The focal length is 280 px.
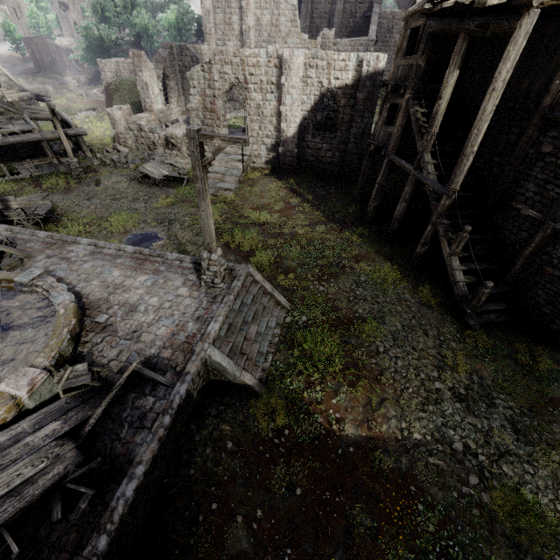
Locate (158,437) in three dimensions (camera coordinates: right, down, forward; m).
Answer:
(-2.50, 3.26, 5.78)

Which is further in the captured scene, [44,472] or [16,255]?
[16,255]

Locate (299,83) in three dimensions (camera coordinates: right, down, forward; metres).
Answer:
(1.28, -12.81, 18.27)

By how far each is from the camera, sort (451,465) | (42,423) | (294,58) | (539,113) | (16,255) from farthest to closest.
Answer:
(294,58)
(16,255)
(539,113)
(451,465)
(42,423)

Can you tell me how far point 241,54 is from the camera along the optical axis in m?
18.3

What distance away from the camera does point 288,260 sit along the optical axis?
1341 centimetres

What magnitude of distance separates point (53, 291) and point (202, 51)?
36421 mm

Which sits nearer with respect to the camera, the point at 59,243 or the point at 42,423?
the point at 42,423

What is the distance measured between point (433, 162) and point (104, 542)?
15.2m

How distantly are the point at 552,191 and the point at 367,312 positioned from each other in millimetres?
7365

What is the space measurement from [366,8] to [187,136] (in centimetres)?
4538

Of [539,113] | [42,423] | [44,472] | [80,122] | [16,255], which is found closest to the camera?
[44,472]

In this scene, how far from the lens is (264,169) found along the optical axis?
73.2ft

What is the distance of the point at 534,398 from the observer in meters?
8.30

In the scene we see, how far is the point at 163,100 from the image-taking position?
89.1 ft

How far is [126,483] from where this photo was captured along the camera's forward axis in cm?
517

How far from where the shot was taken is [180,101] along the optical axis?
3000 cm

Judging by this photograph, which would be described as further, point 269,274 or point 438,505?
point 269,274

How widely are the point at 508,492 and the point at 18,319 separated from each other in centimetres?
1301

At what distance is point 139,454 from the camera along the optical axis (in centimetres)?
554

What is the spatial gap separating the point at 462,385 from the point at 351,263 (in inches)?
262

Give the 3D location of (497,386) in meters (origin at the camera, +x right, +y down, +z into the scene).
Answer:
(6.79, 3.32, 8.74)

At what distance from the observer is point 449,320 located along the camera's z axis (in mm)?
10875
